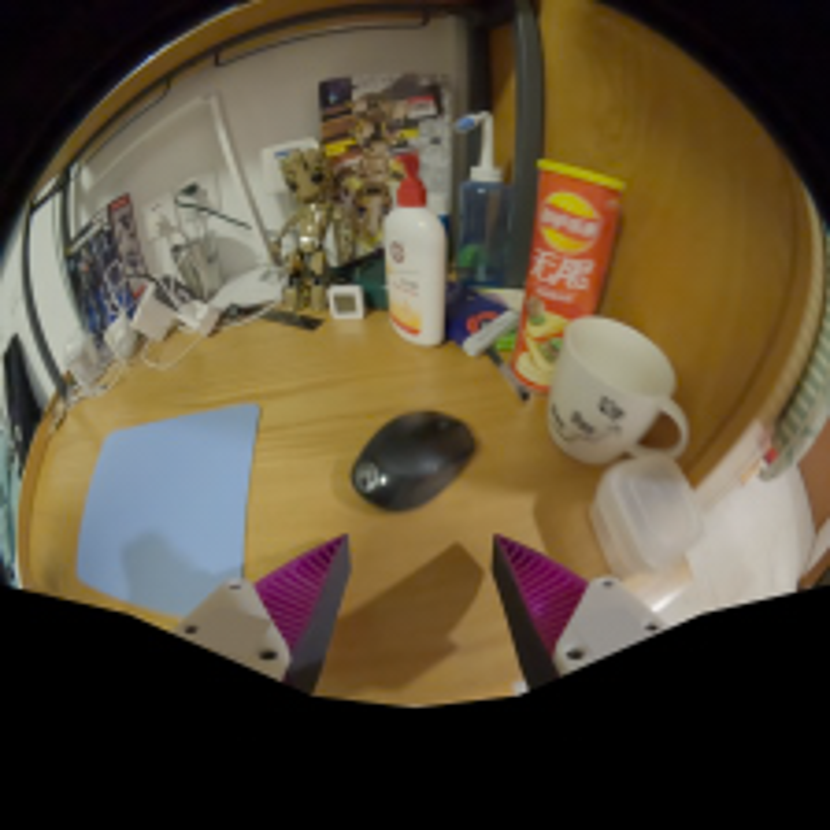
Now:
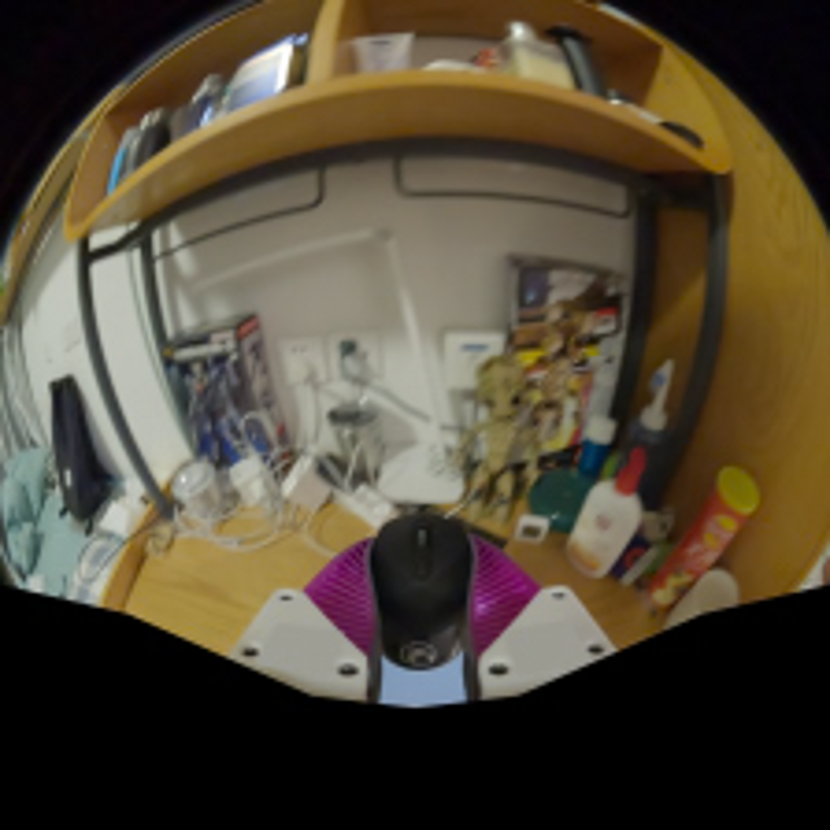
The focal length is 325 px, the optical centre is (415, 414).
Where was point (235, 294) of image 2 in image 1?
[115, 187]
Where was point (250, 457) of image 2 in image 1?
[120, 315]
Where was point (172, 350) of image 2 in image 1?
[70, 246]
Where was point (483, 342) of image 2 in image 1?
[295, 147]
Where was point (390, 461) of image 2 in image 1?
[230, 283]
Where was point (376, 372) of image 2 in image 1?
[215, 207]
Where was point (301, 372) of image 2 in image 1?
[157, 225]
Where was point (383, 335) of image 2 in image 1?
[218, 173]
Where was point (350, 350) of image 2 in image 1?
[191, 192]
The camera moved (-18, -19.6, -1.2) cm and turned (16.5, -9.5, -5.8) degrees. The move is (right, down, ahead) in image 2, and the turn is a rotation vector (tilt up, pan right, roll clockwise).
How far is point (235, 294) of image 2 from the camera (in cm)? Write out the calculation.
Match in image 1: (115, 187)
Lens distortion: too large to triangulate
Depth ~ 47.8 cm
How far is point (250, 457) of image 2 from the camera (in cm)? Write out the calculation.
Match in image 1: (120, 315)
Lens distortion: too large to triangulate
Depth ~ 55.0 cm
